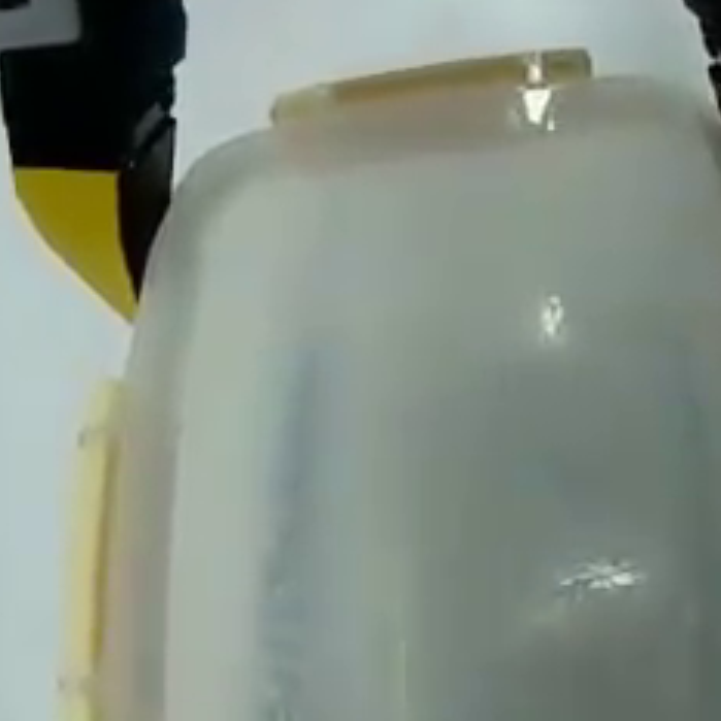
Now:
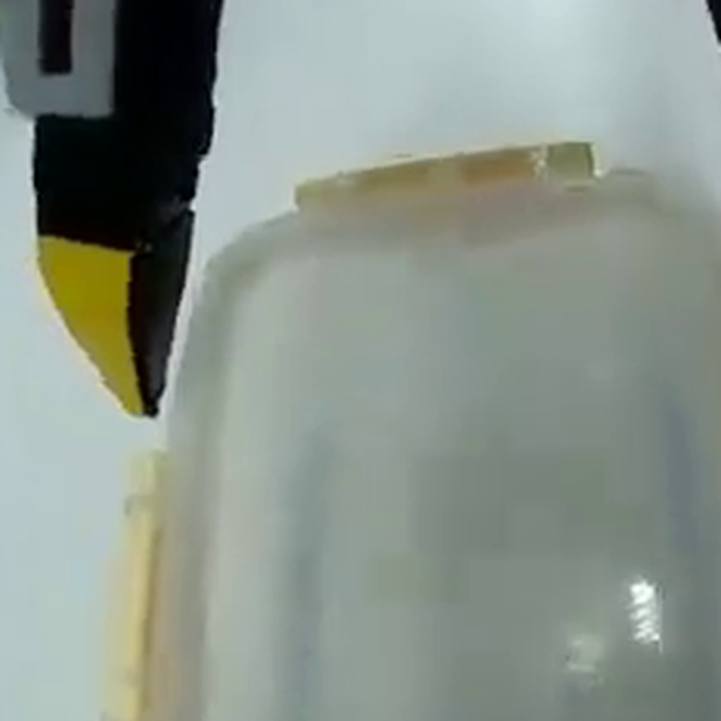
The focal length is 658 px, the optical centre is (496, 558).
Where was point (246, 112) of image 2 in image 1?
hidden
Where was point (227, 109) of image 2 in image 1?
hidden
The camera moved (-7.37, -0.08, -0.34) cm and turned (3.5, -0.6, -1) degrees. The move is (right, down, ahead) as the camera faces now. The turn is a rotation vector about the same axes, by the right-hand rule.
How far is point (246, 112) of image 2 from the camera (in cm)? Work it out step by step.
Match in image 1: hidden, so can't triangulate
Depth by eye ≈ 23.7 cm
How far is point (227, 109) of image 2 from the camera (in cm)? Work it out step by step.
Match in image 1: hidden, so can't triangulate
Depth by eye ≈ 24.1 cm
